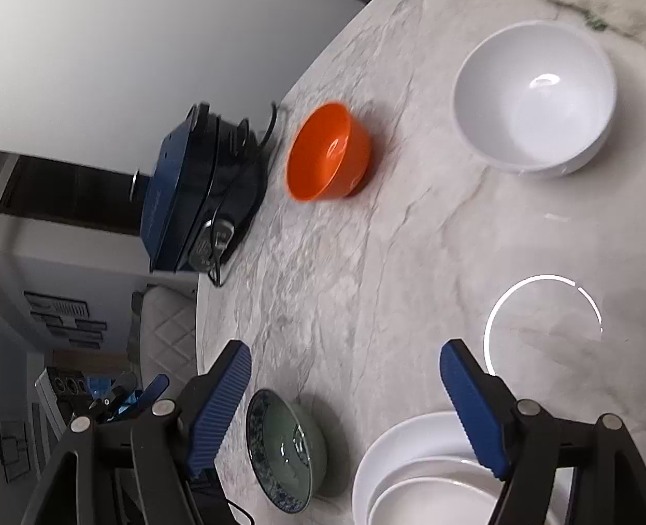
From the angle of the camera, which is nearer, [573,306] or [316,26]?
[573,306]

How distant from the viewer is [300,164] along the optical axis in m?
0.35

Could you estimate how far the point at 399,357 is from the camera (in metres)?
0.25

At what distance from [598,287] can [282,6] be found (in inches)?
35.17

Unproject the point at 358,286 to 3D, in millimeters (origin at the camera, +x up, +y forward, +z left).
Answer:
(-23, 303, -34)

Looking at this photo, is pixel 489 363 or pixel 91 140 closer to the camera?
pixel 489 363

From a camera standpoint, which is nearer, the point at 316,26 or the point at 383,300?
the point at 383,300

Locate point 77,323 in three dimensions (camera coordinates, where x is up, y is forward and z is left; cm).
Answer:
(-65.6, 264.4, 267.9)

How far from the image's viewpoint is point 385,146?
29.9cm

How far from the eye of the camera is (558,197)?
6.23 inches

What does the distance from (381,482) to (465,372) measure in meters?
0.18

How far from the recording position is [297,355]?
376 millimetres

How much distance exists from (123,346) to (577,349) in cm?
454.5

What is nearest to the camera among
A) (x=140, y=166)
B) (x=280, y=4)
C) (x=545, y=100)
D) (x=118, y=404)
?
(x=545, y=100)

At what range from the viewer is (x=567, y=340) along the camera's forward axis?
0.471 ft

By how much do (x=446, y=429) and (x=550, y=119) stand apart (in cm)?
22.7

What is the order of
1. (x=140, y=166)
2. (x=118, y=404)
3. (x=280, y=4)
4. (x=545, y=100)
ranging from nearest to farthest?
1. (x=545, y=100)
2. (x=118, y=404)
3. (x=280, y=4)
4. (x=140, y=166)

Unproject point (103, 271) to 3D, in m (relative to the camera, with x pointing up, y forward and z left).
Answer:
(-0.063, 1.839, 1.536)

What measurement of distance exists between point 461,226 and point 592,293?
11.0 cm

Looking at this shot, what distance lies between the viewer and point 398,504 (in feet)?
0.69

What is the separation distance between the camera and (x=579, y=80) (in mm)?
132

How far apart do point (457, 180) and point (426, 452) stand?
0.21m

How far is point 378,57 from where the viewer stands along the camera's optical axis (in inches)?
12.88
